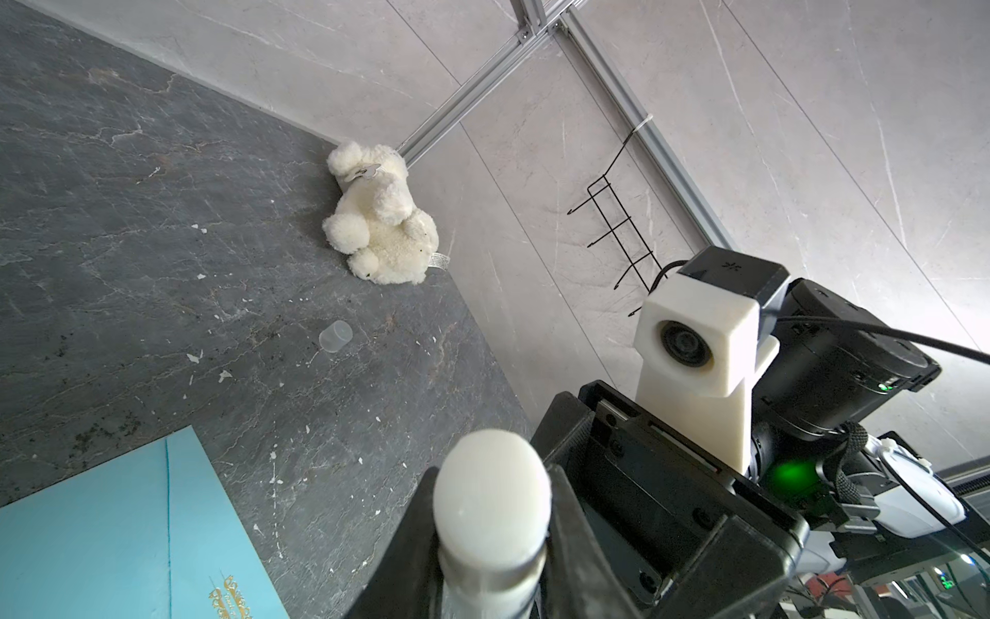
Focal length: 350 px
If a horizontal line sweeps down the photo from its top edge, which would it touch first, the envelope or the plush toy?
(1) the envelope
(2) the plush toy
2
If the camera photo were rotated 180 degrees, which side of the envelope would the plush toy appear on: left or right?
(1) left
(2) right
1
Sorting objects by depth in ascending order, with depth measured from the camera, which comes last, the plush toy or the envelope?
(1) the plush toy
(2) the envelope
1
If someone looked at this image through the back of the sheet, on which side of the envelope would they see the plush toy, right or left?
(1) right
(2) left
2
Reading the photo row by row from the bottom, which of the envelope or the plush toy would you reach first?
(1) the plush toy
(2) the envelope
2
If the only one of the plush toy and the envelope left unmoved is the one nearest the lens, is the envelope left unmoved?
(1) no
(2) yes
2
